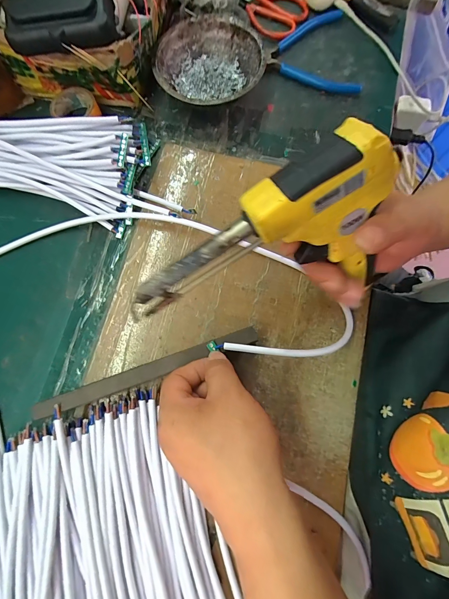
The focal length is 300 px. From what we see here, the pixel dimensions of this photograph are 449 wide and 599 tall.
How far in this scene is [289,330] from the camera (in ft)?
0.992

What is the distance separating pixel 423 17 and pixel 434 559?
0.615 metres

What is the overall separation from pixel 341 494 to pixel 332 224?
0.784ft

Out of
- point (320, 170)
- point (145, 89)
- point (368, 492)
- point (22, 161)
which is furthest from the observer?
point (145, 89)

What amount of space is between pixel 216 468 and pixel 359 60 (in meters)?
0.492

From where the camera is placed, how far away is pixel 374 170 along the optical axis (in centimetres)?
16.3

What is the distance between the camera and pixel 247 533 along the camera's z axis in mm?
169

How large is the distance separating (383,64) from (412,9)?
0.105m

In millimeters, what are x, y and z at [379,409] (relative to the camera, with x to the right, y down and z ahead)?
(130, 93, 255)

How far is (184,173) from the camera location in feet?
1.121

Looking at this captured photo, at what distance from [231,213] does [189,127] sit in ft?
0.419

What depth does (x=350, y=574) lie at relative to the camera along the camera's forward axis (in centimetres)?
28.9

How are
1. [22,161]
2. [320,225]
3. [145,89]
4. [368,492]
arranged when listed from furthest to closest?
[145,89], [22,161], [368,492], [320,225]

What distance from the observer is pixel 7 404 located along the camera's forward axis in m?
0.289

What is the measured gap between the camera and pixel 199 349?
269 mm

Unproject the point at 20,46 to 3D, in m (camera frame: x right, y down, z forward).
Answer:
(-0.207, -0.257, 0.292)

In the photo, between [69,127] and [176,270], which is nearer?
[176,270]

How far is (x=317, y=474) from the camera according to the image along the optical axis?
0.896 ft

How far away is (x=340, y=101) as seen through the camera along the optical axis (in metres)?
0.365

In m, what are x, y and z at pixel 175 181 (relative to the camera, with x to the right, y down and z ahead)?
(-0.057, -0.136, 0.338)

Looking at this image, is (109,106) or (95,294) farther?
(109,106)

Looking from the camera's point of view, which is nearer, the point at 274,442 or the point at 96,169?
the point at 274,442

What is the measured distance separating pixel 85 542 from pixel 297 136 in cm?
45.8
